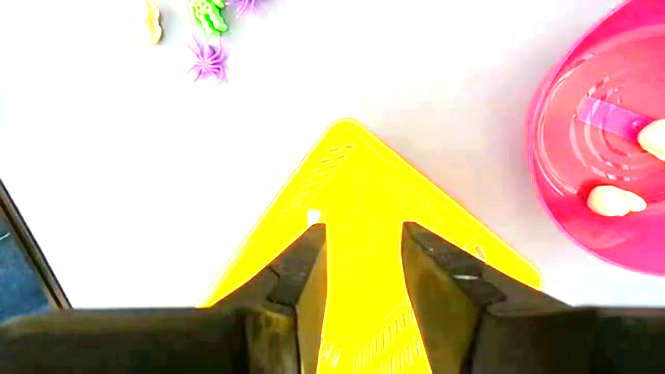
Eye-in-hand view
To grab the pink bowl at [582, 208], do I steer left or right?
Right.

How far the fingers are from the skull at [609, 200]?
0.136 m.

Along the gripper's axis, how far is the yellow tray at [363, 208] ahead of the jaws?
0.095 m.

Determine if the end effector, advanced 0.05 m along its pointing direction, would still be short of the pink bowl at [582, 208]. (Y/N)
Y.

